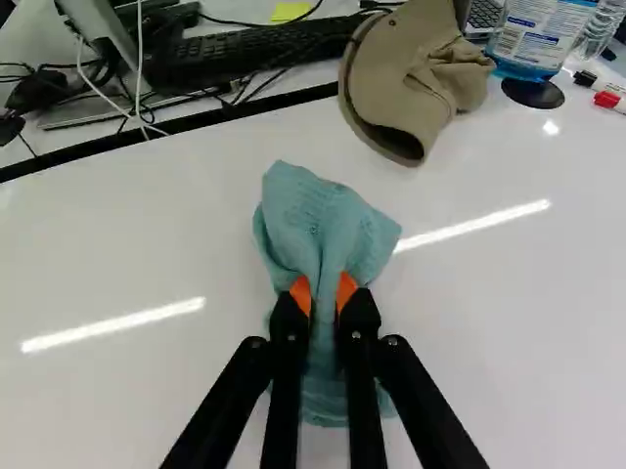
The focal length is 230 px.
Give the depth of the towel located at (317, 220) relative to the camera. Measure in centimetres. 16.1
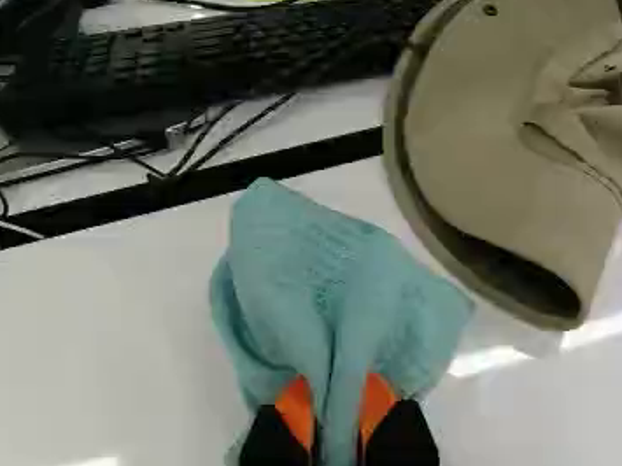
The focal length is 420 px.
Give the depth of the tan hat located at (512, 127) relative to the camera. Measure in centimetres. 30.3
